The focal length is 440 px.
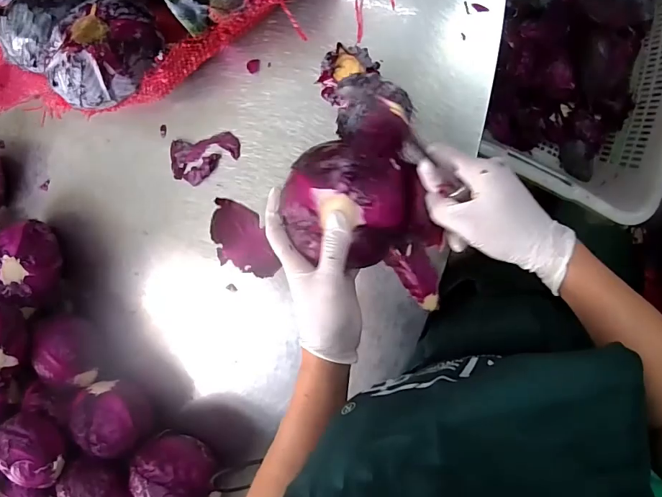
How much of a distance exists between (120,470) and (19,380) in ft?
0.717

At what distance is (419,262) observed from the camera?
1.435ft

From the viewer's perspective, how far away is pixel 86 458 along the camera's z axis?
471mm

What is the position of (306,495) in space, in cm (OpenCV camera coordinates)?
(-1.1, 15.7, 25.2)

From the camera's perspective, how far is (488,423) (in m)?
0.227

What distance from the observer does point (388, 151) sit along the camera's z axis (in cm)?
39.8

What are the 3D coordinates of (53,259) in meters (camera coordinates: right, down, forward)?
(-0.370, 0.012, 0.511)

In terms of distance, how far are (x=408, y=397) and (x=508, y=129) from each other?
2.264 feet

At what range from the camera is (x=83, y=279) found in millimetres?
569

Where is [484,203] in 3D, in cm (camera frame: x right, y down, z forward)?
(11.4, -3.3, 31.2)

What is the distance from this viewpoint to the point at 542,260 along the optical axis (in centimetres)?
30.6

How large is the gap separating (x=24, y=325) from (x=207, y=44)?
0.424 m

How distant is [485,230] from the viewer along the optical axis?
12.38 inches

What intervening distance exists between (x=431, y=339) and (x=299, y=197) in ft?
0.667

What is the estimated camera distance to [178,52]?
1.234 ft

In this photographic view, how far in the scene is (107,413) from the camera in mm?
489

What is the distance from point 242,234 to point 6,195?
0.466 metres
